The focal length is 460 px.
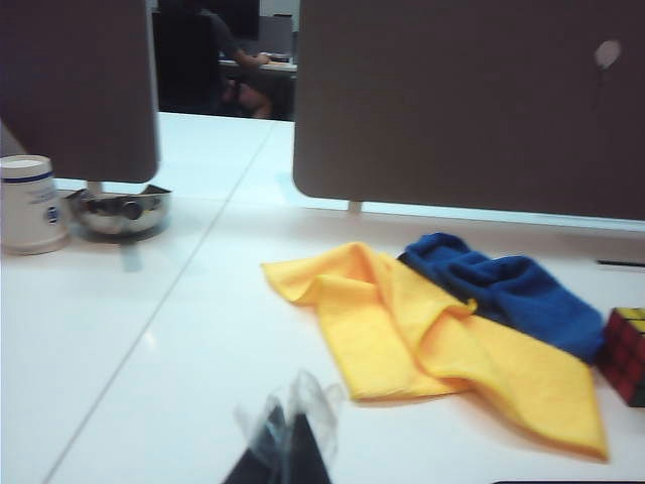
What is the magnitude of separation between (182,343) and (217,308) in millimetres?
59

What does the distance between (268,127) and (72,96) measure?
685 mm

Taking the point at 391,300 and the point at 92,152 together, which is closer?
the point at 391,300

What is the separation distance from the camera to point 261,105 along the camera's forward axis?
11.413 ft

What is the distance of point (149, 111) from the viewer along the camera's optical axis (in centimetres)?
63.8

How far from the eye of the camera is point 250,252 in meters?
0.562

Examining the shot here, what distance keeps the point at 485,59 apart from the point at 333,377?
1.561 feet

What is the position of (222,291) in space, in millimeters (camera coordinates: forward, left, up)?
(473, 113, -50)

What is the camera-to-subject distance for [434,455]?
0.306 m

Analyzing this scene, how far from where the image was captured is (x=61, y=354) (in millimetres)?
368

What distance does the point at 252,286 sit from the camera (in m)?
0.486

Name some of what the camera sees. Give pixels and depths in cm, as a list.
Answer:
- white cup (30, 205): 50.1 cm
- metal bowl (117, 212): 54.5 cm
- small blue cloth (504, 287): 46.6 cm

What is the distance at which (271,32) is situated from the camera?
3864 millimetres

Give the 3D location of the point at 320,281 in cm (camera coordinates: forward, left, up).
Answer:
(43.9, 1.0, -3.7)

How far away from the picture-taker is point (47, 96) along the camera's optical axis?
622mm

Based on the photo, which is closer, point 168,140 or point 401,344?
point 401,344

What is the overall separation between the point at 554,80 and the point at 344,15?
0.975 feet

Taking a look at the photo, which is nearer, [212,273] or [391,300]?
[391,300]
